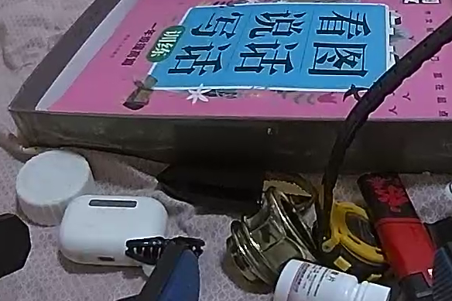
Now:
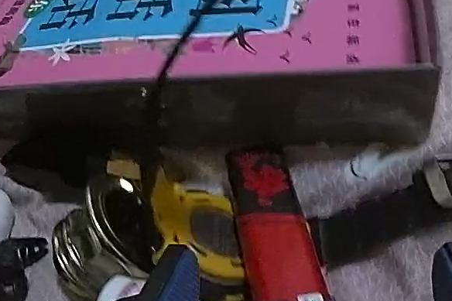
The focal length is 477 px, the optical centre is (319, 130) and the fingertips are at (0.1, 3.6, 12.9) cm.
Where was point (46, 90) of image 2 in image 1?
[190, 123]
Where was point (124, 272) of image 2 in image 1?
[299, 256]
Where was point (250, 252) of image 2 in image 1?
[388, 244]
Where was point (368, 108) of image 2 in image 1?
out of view
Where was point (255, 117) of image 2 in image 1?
[374, 152]
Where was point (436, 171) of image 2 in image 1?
out of view
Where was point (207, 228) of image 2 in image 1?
[355, 227]
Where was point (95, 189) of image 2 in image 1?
[270, 196]
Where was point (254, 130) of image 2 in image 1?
[374, 161]
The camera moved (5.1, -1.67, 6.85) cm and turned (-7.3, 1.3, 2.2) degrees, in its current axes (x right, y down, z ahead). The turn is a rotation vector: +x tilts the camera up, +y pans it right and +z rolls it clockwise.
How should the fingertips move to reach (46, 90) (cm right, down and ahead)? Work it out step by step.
In image 1: (190, 123)
Lens distortion: too large to triangulate
Estimated depth: about 16.7 cm
Right of the camera: about -10.8 cm
Down from the camera: about -1.6 cm
Offset = (right, down, depth) - fingertips = (-10.8, -1.6, 16.7) - (0.1, 3.6, 12.9) = (-10.9, -5.2, 3.8) cm
Is that point where the fingertips would close? no
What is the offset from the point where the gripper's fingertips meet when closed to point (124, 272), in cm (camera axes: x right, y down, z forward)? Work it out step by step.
In image 1: (299, 256)
Lens distortion: too large to triangulate
Estimated depth: about 14.0 cm
Right of the camera: about -6.3 cm
Down from the camera: about 4.6 cm
Offset = (right, down, depth) - fingertips = (-6.3, 4.6, 14.0) - (0.1, 3.6, 12.9) = (-6.4, 1.0, 1.1) cm
Is that point where the fingertips would close? no
